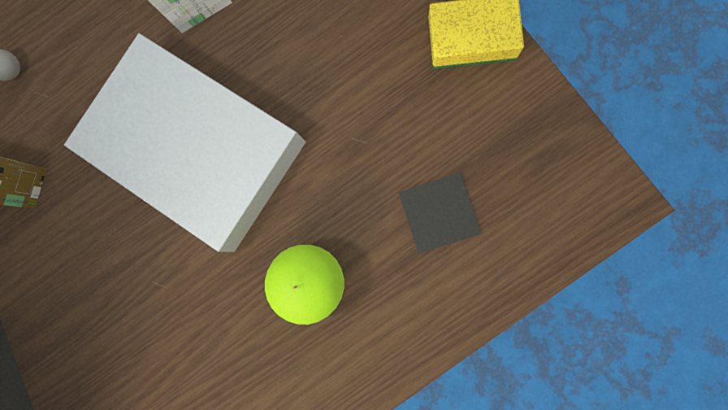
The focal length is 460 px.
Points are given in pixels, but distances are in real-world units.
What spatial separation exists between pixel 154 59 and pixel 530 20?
1.296 m

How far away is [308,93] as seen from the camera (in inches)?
20.62

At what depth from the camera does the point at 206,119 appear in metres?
0.484

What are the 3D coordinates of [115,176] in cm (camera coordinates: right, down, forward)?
(-26.4, -3.1, 48.7)

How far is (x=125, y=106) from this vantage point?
494 mm

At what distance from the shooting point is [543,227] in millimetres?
485

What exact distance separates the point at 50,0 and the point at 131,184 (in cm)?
28.4

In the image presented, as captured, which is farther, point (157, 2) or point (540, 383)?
point (540, 383)

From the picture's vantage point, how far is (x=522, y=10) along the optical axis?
4.796ft

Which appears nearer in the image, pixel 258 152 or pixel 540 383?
pixel 258 152

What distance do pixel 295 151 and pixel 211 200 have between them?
10.3 cm

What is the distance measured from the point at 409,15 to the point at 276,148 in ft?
0.713

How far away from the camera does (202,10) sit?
1.737 ft

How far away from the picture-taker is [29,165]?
0.520 meters

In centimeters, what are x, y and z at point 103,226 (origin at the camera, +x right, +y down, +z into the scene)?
(-30.3, 2.5, 53.2)

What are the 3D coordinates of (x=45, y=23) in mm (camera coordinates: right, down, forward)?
(-394, -223, 565)

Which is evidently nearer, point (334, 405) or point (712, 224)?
point (334, 405)

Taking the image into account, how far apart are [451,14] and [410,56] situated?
0.062 metres

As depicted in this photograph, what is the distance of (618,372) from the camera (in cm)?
133.1

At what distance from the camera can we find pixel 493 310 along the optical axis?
0.481m

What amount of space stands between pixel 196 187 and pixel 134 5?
0.259 metres
